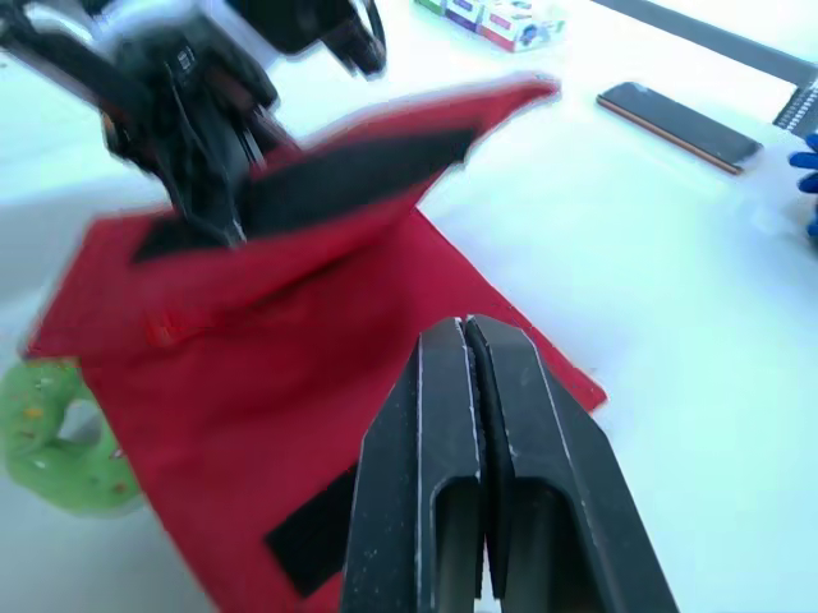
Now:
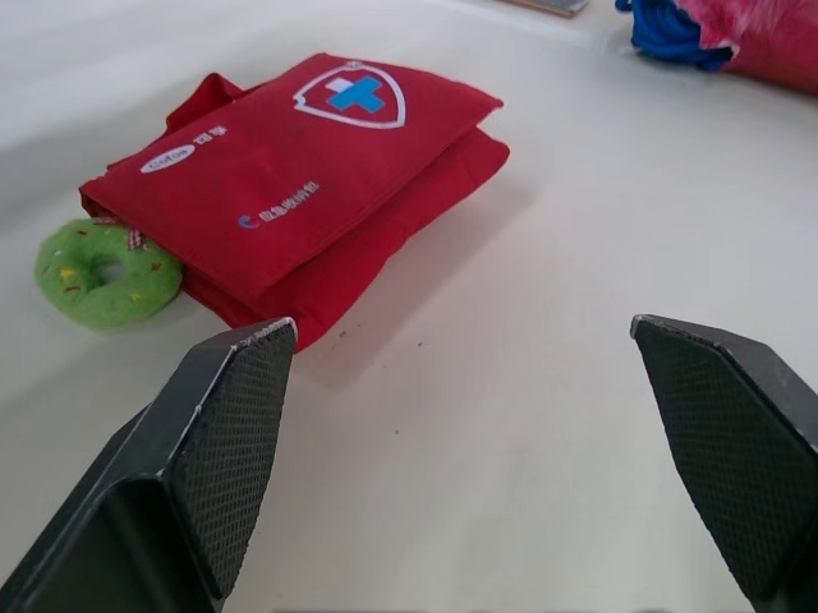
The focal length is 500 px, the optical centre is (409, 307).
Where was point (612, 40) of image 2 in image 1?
[782, 220]
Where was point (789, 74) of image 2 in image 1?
out of view
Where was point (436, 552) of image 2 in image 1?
out of view
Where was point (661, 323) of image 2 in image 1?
on the gripper
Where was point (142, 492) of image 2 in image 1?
on the gripper
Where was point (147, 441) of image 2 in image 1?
on the gripper
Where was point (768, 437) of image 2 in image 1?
on the gripper
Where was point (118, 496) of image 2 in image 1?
on the gripper
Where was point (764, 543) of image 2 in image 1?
on the gripper
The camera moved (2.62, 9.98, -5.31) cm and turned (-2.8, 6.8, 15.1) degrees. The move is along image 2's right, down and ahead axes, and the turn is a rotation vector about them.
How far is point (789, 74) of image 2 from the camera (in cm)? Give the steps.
Same point in image 1: out of view, so can't triangulate
Estimated depth ≈ 41.4 cm
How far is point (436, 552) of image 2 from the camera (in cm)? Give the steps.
Same point in image 1: out of view, so can't triangulate
Estimated depth ≈ 18.3 cm
